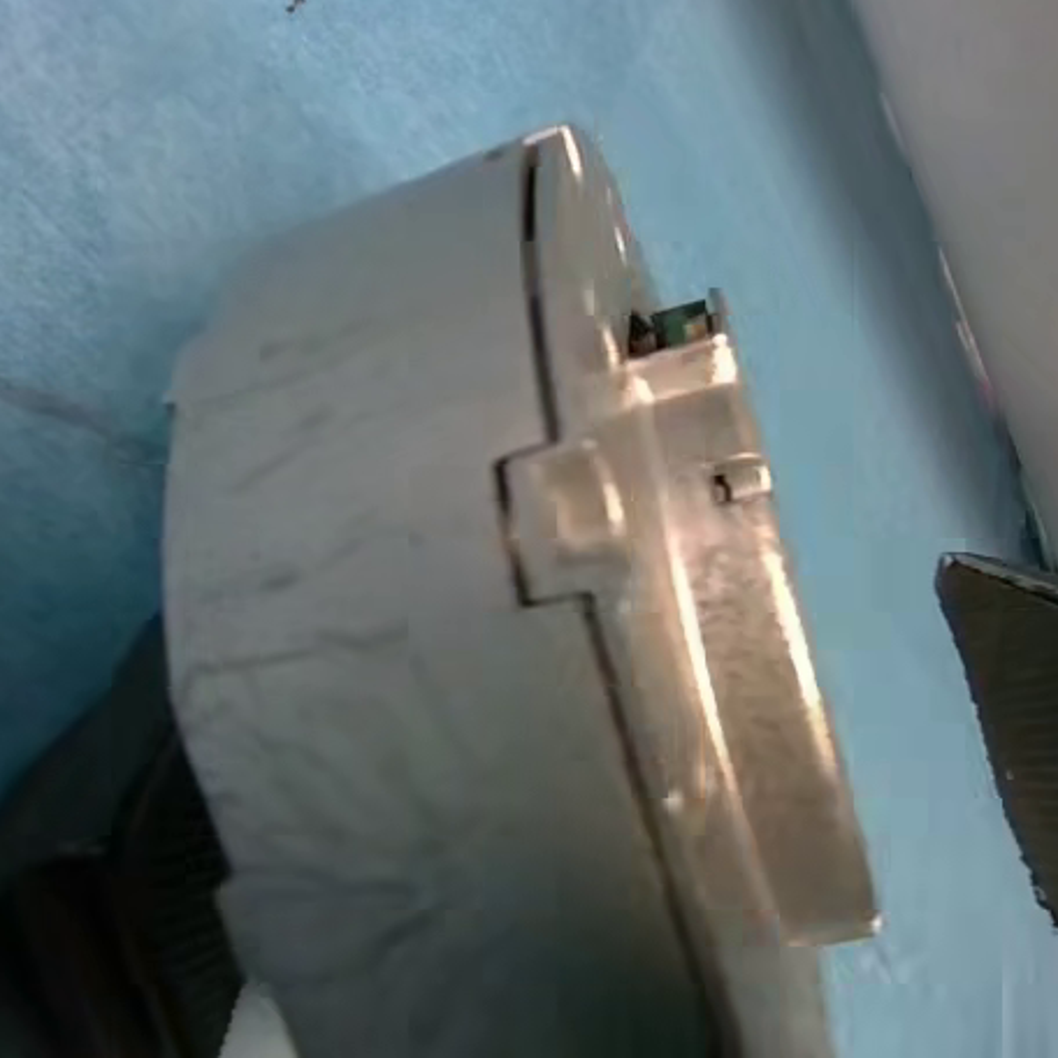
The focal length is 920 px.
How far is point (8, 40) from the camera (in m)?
0.084
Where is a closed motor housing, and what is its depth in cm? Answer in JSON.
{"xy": [486, 620], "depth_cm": 5.7}
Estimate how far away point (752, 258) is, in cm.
21.3
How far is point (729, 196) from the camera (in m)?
0.206
